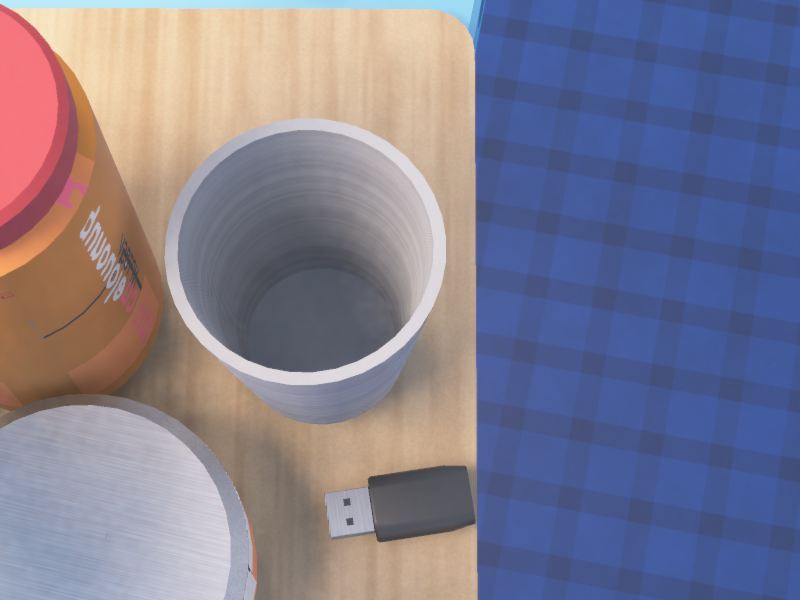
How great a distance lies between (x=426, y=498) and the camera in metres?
0.491

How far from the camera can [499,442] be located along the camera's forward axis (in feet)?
3.856

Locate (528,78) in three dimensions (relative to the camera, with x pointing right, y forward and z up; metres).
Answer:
(0.086, 1.249, 0.148)

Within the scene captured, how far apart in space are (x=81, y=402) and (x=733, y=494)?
0.754 m

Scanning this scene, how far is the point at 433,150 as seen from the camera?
531 mm

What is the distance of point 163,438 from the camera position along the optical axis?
0.470m

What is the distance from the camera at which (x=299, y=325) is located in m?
0.511

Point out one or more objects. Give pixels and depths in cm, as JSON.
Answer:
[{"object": "plug", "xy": [403, 505], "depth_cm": 49.1}]

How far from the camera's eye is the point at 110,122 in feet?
1.752

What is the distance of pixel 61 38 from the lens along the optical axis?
21.33 inches

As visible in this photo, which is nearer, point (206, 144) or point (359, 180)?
point (359, 180)

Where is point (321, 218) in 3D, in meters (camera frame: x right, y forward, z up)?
(-0.021, 0.488, 0.021)

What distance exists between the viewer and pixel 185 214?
441mm

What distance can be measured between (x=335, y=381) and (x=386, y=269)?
74mm

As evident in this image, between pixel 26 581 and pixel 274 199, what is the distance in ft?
0.371

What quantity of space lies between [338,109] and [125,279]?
0.343 feet

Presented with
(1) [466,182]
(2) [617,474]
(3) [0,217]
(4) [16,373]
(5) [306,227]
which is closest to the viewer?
(3) [0,217]

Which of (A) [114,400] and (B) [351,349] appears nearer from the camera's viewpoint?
(A) [114,400]
